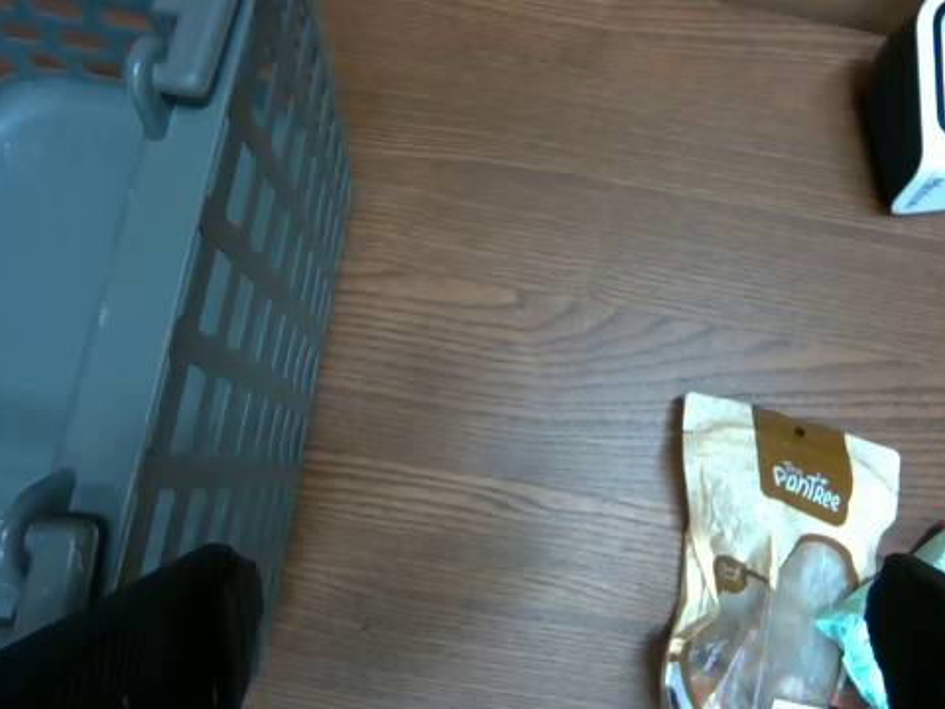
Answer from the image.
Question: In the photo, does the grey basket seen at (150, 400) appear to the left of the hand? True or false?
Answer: true

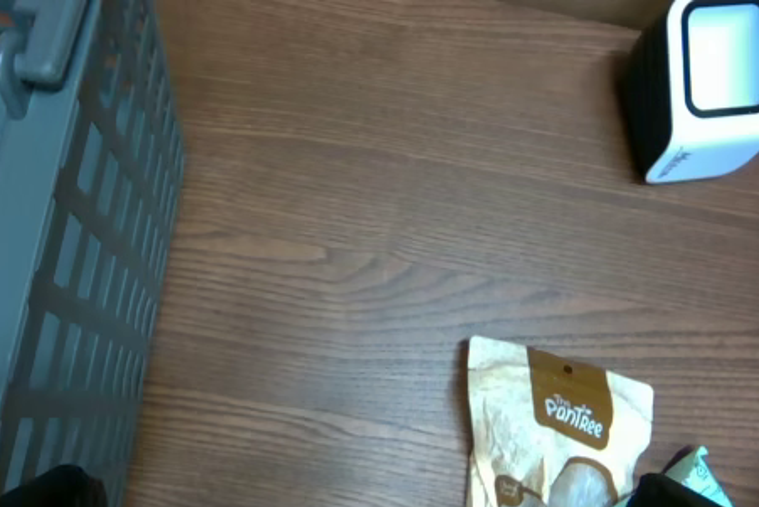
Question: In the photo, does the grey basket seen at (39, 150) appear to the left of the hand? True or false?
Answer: true

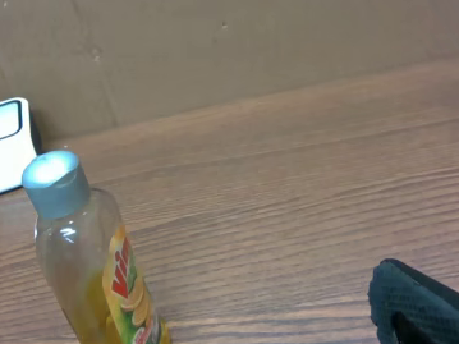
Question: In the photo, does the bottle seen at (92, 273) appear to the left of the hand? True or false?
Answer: true

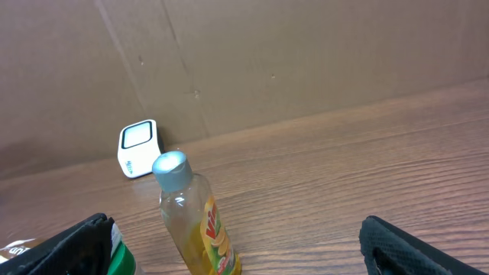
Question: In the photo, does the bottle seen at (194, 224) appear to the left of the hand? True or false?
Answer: true

